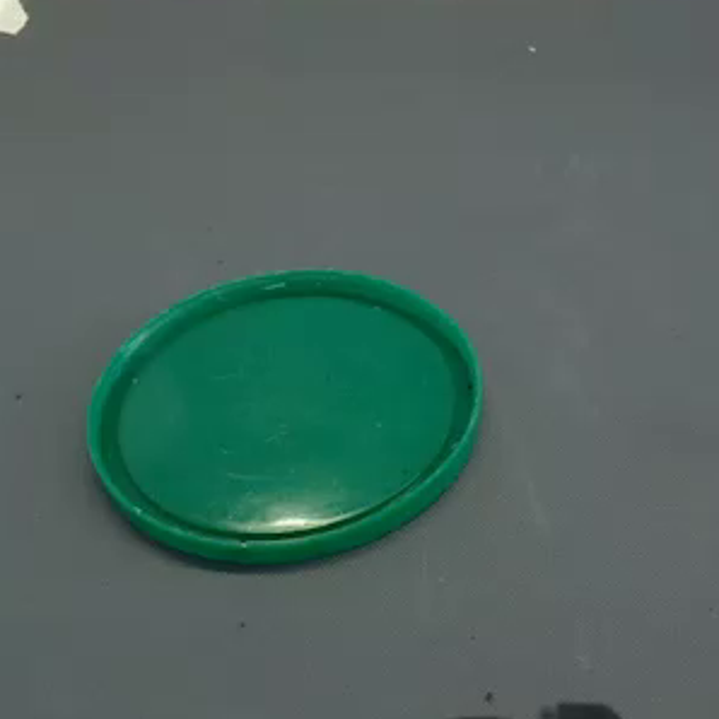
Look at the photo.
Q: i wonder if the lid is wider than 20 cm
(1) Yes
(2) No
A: 2
